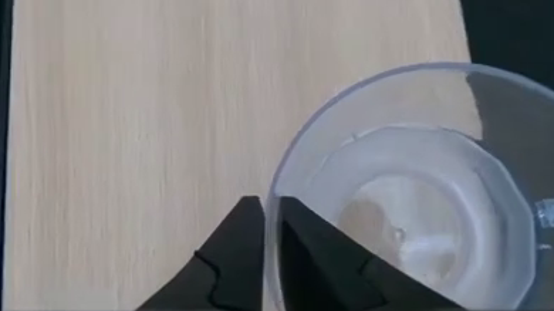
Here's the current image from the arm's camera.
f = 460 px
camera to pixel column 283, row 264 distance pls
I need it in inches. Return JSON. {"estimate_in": 3.8}
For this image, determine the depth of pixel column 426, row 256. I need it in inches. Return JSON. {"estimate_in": 6.5}
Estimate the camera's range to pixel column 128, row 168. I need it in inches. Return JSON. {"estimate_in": 7.0}
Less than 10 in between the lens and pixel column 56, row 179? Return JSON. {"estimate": true}
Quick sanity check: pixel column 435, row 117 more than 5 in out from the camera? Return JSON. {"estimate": true}
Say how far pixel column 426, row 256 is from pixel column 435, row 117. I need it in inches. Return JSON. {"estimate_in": 1.9}
